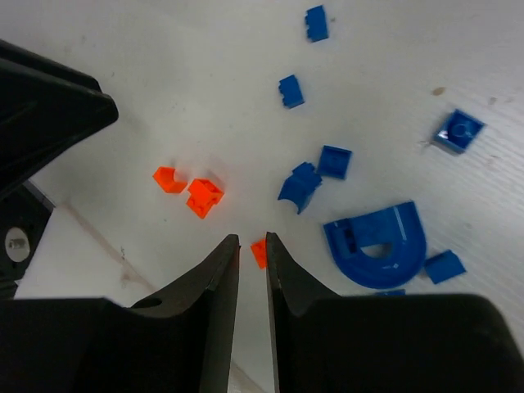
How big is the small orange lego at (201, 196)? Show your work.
True size ≈ 1.9 cm
Edges: (189, 186), (212, 205)
Size in pixels = sqrt((212 - 189)^2 + (205 - 186)^2) = 30 px
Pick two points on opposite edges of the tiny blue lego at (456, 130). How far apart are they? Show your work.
True size ≈ 1.5 cm
Edges: (445, 122), (471, 141)
Size in pixels = sqrt((471 - 445)^2 + (141 - 122)^2) = 32 px
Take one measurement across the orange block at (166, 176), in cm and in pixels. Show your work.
True size ≈ 2.1 cm
Edges: (158, 167), (179, 191)
Size in pixels = sqrt((179 - 158)^2 + (191 - 167)^2) = 32 px
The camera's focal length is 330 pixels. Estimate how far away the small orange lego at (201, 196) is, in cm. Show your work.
Distance from the camera = focal length * true size / size in pixels = 330 * 1.9 / 30 = 20.9 cm
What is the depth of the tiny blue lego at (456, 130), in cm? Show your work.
Distance from the camera = focal length * true size / size in pixels = 330 * 1.5 / 32 = 15.5 cm
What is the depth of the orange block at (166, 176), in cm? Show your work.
Distance from the camera = focal length * true size / size in pixels = 330 * 2.1 / 32 = 21.7 cm
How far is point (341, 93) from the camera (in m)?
0.18
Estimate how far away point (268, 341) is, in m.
0.20
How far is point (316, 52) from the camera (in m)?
0.19
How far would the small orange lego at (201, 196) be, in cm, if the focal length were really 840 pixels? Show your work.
Distance from the camera = focal length * true size / size in pixels = 840 * 1.9 / 30 = 53.2 cm
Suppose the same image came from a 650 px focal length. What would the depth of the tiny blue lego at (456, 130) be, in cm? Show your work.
Distance from the camera = focal length * true size / size in pixels = 650 * 1.5 / 32 = 30.5 cm
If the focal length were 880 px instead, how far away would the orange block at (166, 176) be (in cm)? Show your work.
Distance from the camera = focal length * true size / size in pixels = 880 * 2.1 / 32 = 57.8 cm
